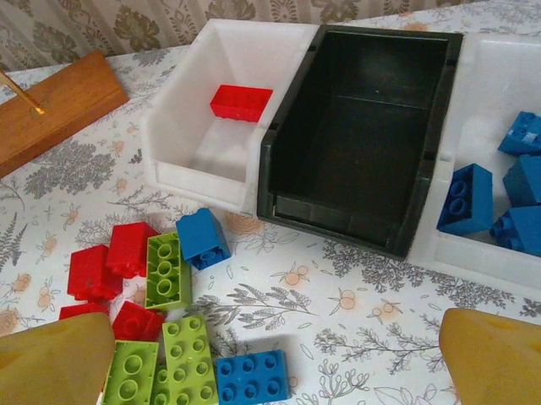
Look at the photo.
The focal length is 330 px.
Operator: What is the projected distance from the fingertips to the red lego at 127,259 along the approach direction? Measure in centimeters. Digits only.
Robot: 16.4
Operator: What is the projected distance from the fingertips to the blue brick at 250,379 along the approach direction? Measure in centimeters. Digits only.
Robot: 8.4
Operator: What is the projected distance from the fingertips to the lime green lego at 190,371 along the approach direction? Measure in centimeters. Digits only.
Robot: 9.2
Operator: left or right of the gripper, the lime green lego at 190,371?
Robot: left
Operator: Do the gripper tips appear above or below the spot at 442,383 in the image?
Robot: above
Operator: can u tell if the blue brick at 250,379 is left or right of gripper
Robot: left
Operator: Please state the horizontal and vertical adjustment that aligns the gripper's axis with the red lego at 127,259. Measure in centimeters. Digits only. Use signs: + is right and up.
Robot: (-12.4, -9.1)
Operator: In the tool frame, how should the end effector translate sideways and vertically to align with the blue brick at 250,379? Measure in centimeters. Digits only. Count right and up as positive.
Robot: (-1.6, -13.5)
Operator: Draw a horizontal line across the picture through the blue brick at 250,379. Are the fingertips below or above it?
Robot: above
